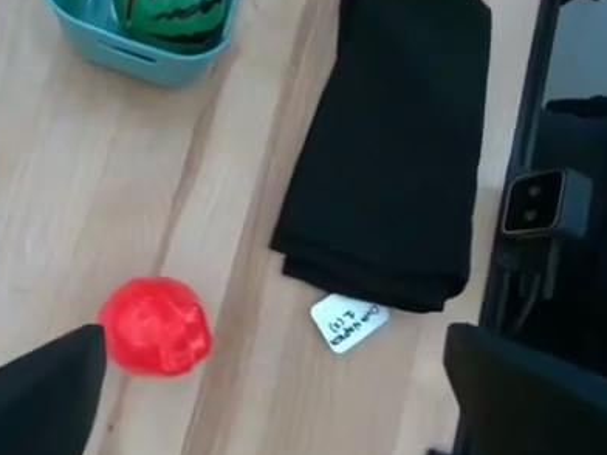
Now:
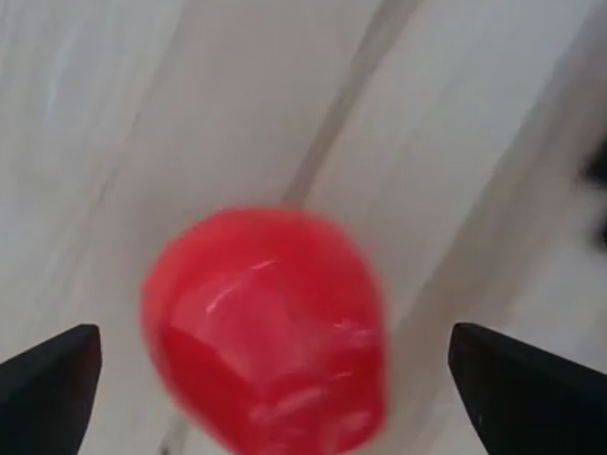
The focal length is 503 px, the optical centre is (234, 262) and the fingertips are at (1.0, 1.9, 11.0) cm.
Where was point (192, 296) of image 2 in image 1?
[124, 315]
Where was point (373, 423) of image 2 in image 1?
[207, 347]
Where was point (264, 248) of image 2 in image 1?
[149, 291]
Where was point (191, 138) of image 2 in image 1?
[101, 258]
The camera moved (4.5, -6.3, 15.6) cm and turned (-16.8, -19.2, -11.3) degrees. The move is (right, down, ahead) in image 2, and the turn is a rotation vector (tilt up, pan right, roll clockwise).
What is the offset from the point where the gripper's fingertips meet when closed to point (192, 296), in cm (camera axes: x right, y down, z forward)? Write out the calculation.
Same point in image 1: (124, 315)
Lens distortion: small
With the camera's turn undone = (124, 315) rotated by (16.8, 19.2, 11.3) degrees = (301, 160)
Shift in y = 160 − 296 = -136 px
Pixels from centre = 160 − 262 = -102 px
Depth = (focal length × move down − pixels from centre × move ahead) / shift = (503 × (-6.3) − (-102) × 15.6) / (-136) = (-3168.9 − (-1591.2)) / (-136) = -1577.7 / (-136) = 11.6 cm
Right of the camera = (x − centre x) × depth / focal length = (192 − 234) × 11.6 / 503 = -1.0 cm
Down from the camera = (y − centre y) × depth / focal length = (296 − 262) × 11.6 / 503 = 0.8 cm
Offset = (right, down, depth) − fingertips = (-1.0, 0.8, 11.6) − (1.0, 1.9, 11.0) = (-2.0, -1.1, 0.6) cm
Between the fingers? maybe
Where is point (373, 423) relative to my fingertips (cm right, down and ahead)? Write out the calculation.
Same point in image 1: (207, 347)
Lens distortion: small
With the camera's turn undone = (207, 347) rotated by (16.8, 19.2, 11.3) degrees = (377, 208)
Shift in y = 208 − 423 = -215 px
Pixels from centre = 208 − 262 = -54 px
Depth = (focal length × move down − pixels from centre × move ahead) / shift = (503 × (-6.3) − (-54) × 15.6) / (-215) = (-3168.9 − (-842.4)) / (-215) = -2326.5 / (-215) = 10.8 cm
Right of the camera = (x − centre x) × depth / focal length = (373 − 234) × 10.8 / 503 = 3.0 cm
Down from the camera = (y − centre y) × depth / focal length = (423 − 262) × 10.8 / 503 = 3.5 cm
Offset = (right, down, depth) − fingertips = (3.0, 3.5, 10.8) − (1.0, 1.9, 11.0) = (2.0, 1.6, -0.2) cm
Between the fingers? maybe
